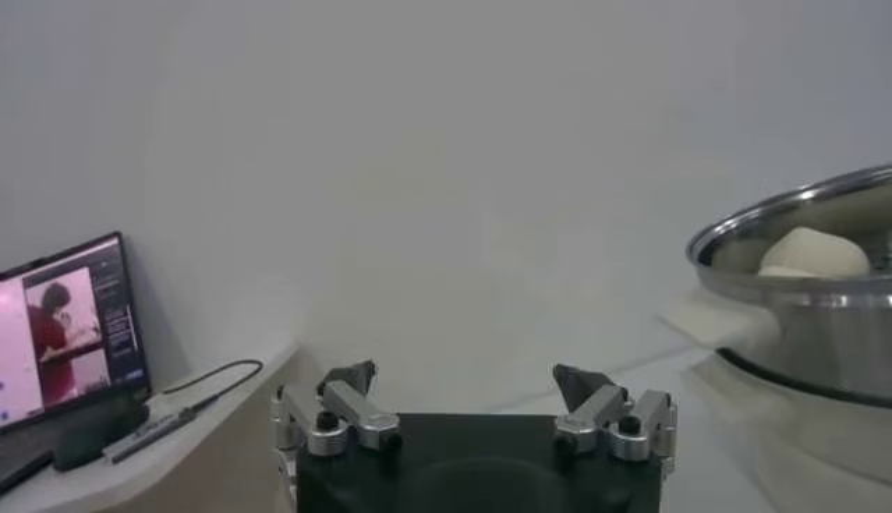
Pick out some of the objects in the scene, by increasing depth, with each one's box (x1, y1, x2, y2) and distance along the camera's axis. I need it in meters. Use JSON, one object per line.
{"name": "metal steamer pot", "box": [687, 164, 892, 408], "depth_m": 0.256}
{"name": "laptop", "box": [0, 233, 151, 495], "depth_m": 0.696}

